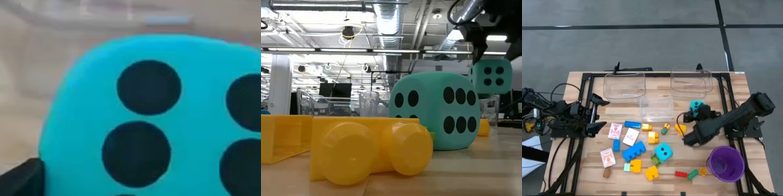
Question: Checking: how far is the turquoise die seen at x=189, y=183 from my camera right now? Give it in centimeters. No need to be exact. Spell it out.
Answer: ten centimetres

Question: What distance is the spot at x=222, y=136 from the camera at? Give it in centimeters. No need to be exact. Spell it out.
Answer: ten centimetres

Question: Where along the depth axis is the spot at x=33, y=119, counting from the camera? Give it in centimeters. No need to be exact. Spell it out.
Answer: thirty-two centimetres

